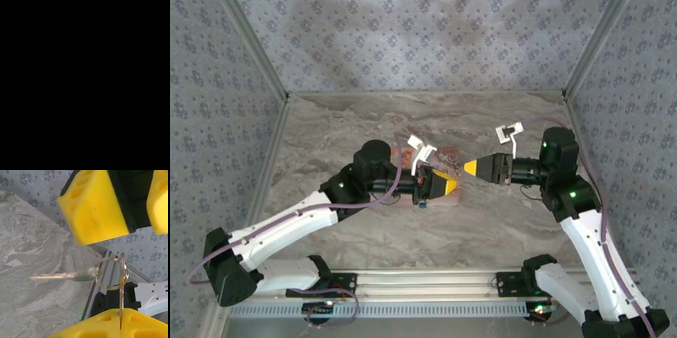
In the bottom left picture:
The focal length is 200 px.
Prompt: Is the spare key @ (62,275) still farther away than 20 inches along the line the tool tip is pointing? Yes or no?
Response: no

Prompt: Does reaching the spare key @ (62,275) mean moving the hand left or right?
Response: Pretty sure it's left.

